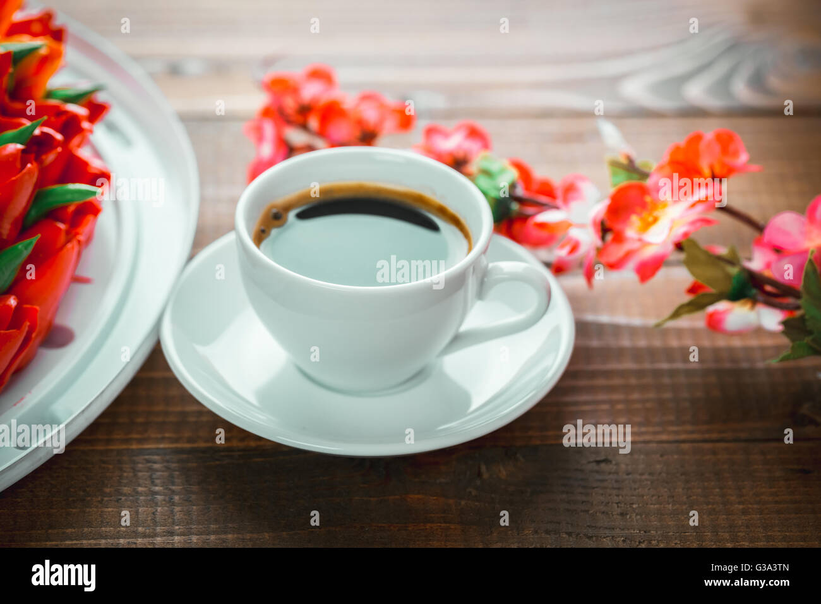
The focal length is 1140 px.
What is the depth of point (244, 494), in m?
0.377
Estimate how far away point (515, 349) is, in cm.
41.2
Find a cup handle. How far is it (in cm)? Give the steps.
Location: (515, 321)
Edge pixels: (440, 354), (540, 270)
Size in the image = √((540 − 440)² + (354 − 270)²) = 131 px
Physical size ≈ 4.5 cm
Distance = focal length × physical size ÷ size in the image = 1140 × 4.5 ÷ 131 = 39.2 cm
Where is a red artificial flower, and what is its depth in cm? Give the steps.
Location: (647, 227)
Edge pixels: (599, 252), (711, 204)
Size in the image = √((711 − 599)² + (252 − 204)²) = 122 px
Physical size ≈ 4.4 cm
Distance = focal length × physical size ÷ size in the image = 1140 × 4.4 ÷ 122 = 41.1 cm
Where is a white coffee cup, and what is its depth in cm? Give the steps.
Location: (375, 312)
Edge pixels: (240, 256), (545, 310)
Size in the image = √((545 − 240)² + (310 − 256)²) = 310 px
Physical size ≈ 10.4 cm
Distance = focal length × physical size ÷ size in the image = 1140 × 10.4 ÷ 310 = 38.2 cm
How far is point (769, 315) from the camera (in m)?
0.422
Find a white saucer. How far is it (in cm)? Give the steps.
Location: (347, 420)
Edge pixels: (167, 357), (554, 380)
Size in the image = √((554 − 167)² + (380 − 357)²) = 388 px
Physical size ≈ 13.4 cm
Distance = focal length × physical size ÷ size in the image = 1140 × 13.4 ÷ 388 = 39.4 cm
